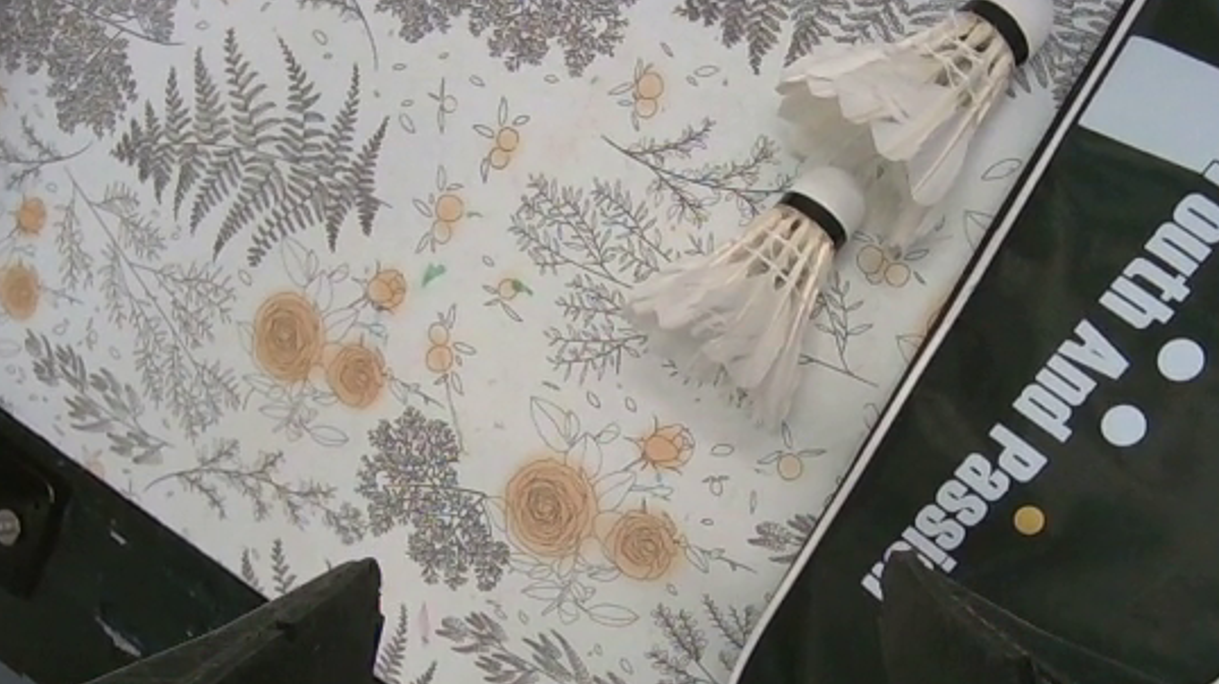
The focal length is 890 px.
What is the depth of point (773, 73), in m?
0.312
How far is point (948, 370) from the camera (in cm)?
28.4
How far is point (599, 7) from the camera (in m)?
0.333
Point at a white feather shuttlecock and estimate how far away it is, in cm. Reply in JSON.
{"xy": [739, 302], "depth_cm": 27.2}
